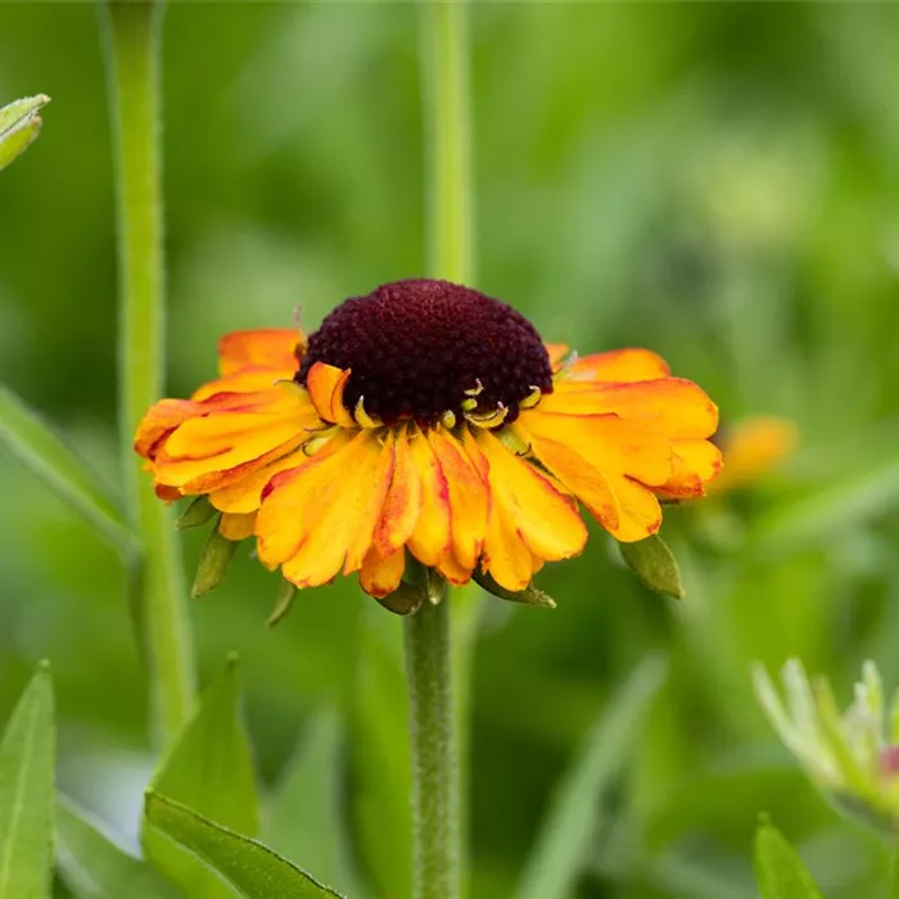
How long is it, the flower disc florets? My estimate is 2 cm.
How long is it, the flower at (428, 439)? My estimate is 5 cm.
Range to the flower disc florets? Depth: 20 cm.
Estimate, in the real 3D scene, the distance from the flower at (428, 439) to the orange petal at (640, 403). Close to 2 cm.
